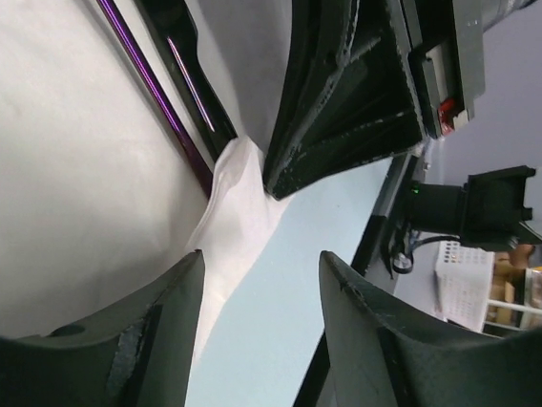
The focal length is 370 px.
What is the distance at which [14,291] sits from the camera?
101 mm

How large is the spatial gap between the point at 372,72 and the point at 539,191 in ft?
1.04

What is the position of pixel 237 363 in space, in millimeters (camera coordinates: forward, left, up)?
(199, 18, -87)

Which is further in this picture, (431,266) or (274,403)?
(431,266)

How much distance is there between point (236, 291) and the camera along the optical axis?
19.2 centimetres

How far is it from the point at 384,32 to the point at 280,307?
16.6 centimetres

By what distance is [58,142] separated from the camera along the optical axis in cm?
10.8

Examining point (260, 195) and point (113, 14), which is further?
point (260, 195)

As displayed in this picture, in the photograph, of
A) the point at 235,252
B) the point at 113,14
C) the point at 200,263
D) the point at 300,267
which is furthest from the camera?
the point at 300,267

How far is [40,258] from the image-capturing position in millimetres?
106

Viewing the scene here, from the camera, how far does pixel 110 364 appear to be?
0.06 meters

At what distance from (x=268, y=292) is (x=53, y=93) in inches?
6.15

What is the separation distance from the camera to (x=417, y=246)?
0.48m

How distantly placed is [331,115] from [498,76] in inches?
23.96

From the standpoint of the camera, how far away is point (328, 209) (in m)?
0.29

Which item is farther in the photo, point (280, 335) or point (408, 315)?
point (280, 335)

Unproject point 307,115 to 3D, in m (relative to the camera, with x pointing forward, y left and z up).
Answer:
(0.162, -0.016, 0.038)

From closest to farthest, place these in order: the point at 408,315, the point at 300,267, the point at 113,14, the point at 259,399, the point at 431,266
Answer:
the point at 408,315
the point at 113,14
the point at 259,399
the point at 300,267
the point at 431,266

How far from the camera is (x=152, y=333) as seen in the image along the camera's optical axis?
83 mm

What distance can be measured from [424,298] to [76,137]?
2.457 ft

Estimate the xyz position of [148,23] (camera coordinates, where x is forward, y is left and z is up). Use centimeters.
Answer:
(13.1, 4.3, 6.3)

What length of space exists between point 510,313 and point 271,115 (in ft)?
13.59

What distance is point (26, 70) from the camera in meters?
0.10
